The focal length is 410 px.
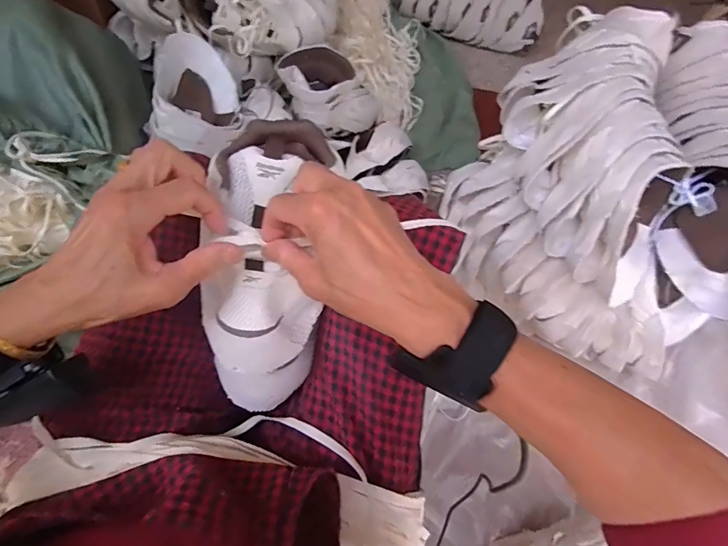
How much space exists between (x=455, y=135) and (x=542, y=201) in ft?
1.306

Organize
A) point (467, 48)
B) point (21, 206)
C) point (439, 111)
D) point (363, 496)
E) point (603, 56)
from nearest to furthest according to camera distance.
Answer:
1. point (363, 496)
2. point (21, 206)
3. point (603, 56)
4. point (439, 111)
5. point (467, 48)

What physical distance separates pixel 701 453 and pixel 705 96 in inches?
25.59

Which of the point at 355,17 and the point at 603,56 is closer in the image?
the point at 603,56

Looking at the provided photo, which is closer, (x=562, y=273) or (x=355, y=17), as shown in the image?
(x=562, y=273)

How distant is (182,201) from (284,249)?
0.076m

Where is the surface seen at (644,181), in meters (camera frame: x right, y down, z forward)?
(0.336, -0.111, 0.524)

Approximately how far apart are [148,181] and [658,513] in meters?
0.329

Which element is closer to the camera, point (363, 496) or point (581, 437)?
point (581, 437)

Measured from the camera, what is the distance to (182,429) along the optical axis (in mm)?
356

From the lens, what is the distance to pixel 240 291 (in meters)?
0.319

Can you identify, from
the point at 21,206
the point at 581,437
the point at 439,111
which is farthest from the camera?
the point at 439,111

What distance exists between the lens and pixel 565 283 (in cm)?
64.6

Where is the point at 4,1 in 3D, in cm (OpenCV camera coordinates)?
(-58.0, -43.8, 61.8)

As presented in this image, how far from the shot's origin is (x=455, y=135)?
0.962 meters

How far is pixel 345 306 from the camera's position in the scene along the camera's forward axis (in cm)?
25.8

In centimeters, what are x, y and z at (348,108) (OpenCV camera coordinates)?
(-3.3, -32.2, 80.1)

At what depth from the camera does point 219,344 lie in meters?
0.320

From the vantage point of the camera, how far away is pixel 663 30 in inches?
24.09

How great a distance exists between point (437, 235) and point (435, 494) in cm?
51.1

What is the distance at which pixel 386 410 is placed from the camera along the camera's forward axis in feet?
1.117

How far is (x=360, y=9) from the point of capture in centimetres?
106.4

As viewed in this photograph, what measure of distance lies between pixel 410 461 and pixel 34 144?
65.9cm
